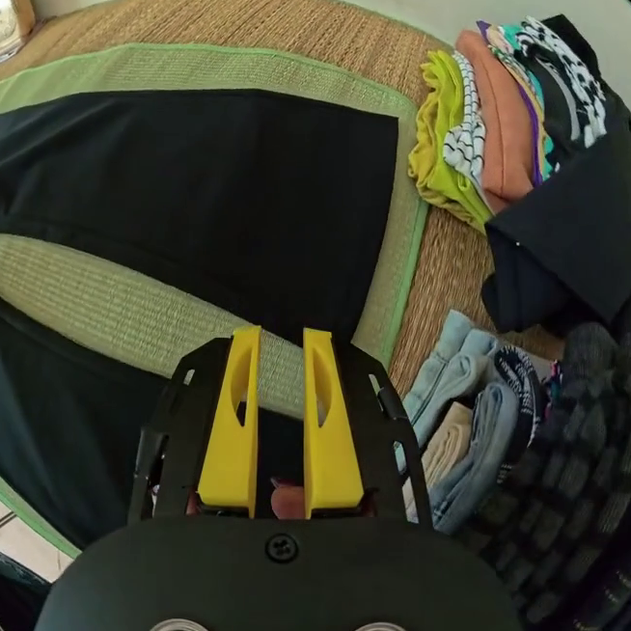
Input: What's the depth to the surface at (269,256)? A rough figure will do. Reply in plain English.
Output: The surface at (269,256) appears at a camera distance of 21 centimetres.
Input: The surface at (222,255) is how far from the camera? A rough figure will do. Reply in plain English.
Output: The surface at (222,255) has a depth from the camera of 21 centimetres.
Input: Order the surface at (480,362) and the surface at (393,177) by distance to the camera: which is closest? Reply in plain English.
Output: Of the surface at (480,362) and the surface at (393,177), nearest the camera position is the surface at (480,362).
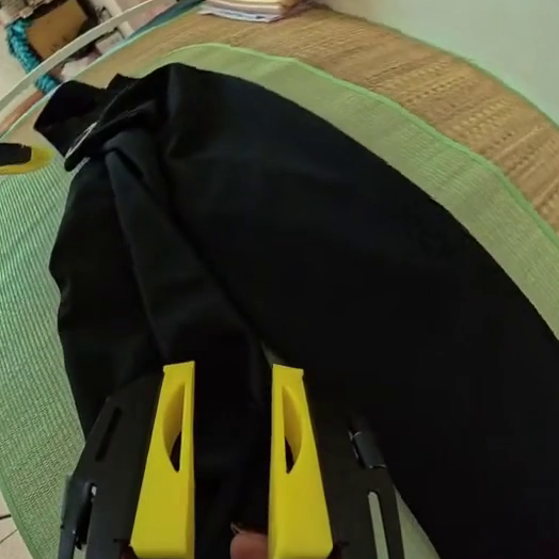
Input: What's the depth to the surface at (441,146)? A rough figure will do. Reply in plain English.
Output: The surface at (441,146) appears at a camera distance of 28 centimetres.
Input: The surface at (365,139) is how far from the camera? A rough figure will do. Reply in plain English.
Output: The surface at (365,139) has a depth from the camera of 29 centimetres.
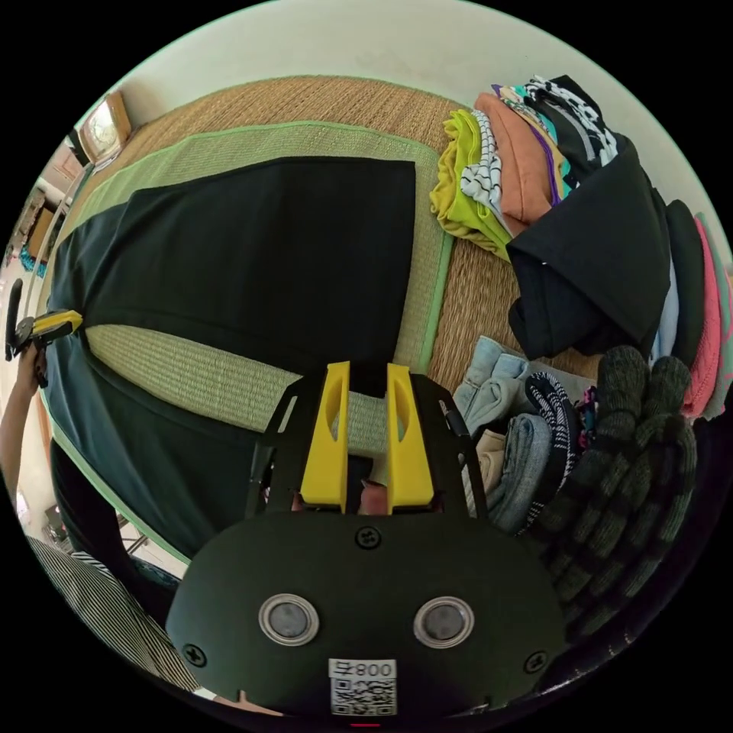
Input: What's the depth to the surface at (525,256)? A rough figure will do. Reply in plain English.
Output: The surface at (525,256) appears at a camera distance of 9 centimetres.
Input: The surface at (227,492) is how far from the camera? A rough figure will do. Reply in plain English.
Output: The surface at (227,492) has a depth from the camera of 16 centimetres.
